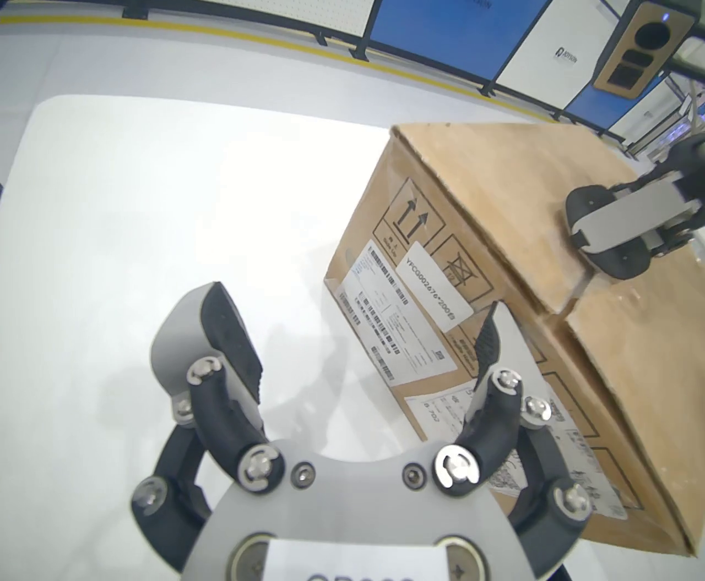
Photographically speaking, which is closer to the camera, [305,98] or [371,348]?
[371,348]

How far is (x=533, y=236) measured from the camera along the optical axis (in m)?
0.140

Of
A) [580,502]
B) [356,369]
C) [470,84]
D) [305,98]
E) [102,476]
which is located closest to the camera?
[580,502]

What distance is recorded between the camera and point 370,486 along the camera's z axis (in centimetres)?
5.5

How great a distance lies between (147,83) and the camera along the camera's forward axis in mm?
1144

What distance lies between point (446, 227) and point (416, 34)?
2802mm

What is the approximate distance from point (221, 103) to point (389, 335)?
5.213 ft

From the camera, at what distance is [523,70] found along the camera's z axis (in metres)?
2.563

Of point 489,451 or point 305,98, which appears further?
point 305,98

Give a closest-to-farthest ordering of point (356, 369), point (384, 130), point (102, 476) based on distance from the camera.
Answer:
point (102, 476) → point (356, 369) → point (384, 130)

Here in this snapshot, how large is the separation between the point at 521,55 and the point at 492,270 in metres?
3.597

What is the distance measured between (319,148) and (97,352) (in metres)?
0.325

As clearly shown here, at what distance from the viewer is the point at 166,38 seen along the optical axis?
4.397ft

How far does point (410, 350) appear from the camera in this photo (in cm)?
20.2

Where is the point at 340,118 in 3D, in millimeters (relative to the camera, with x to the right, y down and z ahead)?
(-112, -1034, 1544)

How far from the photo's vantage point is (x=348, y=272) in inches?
9.10

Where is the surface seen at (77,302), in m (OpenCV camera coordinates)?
(-0.212, 0.009, 0.185)

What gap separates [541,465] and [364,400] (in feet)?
0.569

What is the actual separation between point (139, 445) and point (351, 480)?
0.190 m

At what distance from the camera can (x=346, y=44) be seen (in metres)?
1.977

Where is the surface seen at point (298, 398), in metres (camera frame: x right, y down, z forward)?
(-0.049, 0.088, 0.211)

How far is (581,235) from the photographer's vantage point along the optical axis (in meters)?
0.137

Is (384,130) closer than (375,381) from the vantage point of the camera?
No
